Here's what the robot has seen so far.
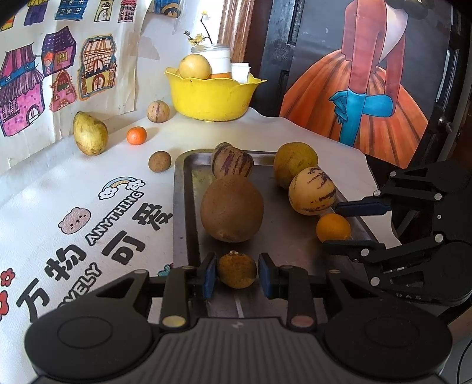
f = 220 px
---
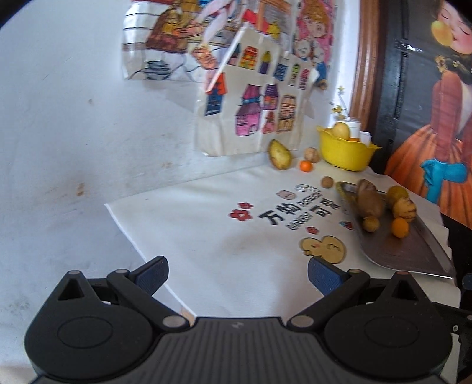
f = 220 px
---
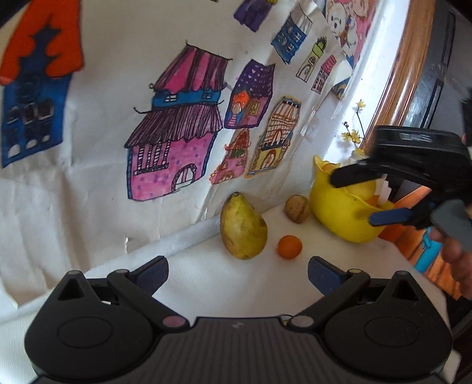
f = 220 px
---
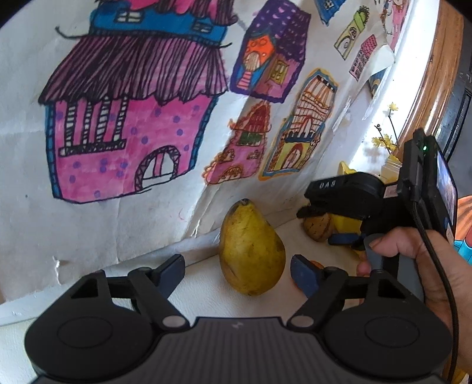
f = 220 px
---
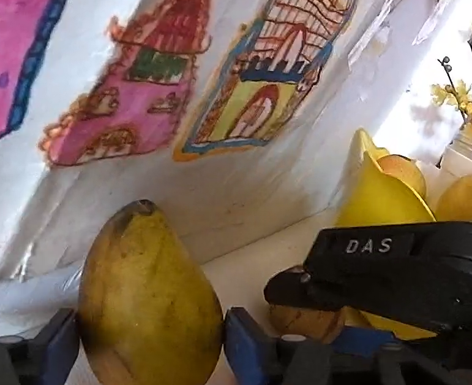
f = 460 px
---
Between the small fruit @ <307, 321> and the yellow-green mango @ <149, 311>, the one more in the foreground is the yellow-green mango.
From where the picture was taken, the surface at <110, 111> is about 11.0 cm away.
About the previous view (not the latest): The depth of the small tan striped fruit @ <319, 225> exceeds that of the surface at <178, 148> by 18.3 cm.
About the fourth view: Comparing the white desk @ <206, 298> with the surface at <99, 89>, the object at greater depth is the white desk @ <206, 298>.
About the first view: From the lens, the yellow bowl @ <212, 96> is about 35.9 cm away.
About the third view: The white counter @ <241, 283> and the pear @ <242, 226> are 6.0 cm apart.
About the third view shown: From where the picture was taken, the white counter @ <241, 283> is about 21.7 cm away.
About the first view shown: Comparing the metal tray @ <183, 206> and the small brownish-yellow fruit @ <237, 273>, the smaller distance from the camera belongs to the small brownish-yellow fruit.
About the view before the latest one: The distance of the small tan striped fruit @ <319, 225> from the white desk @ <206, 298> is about 19.0 cm.
